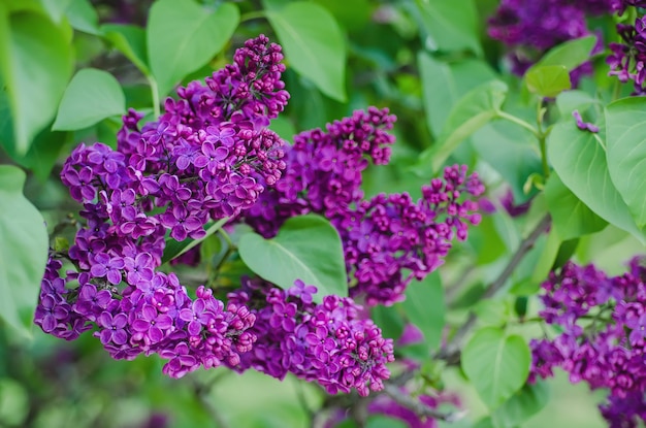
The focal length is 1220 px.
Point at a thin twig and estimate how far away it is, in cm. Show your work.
Location: (491, 291)
Endpoints: (444, 359), (548, 215)
Size in the image = √((548 - 444)² + (359 - 215)²) = 178 px
Actual size ≈ 10.6 cm
Depth = focal length · actual size / size in the image = 1220 · 10.6 / 178 = 72.7 cm
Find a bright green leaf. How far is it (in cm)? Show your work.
Location: (588, 174)
Endpoints: (554, 126), (642, 242)
Size in the image = √((642 - 554)² + (242 - 126)²) = 146 px
Actual size ≈ 7.1 cm
Depth = focal length · actual size / size in the image = 1220 · 7.1 / 146 = 59.3 cm
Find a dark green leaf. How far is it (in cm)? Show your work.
Location: (299, 256)
Endpoints: (239, 243), (345, 265)
Size in the image = √((345 - 239)² + (265 - 243)²) = 108 px
Actual size ≈ 5.1 cm
Depth = focal length · actual size / size in the image = 1220 · 5.1 / 108 = 57.6 cm
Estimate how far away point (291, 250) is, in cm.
58.7
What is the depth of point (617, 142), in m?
0.57
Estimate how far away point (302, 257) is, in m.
0.58
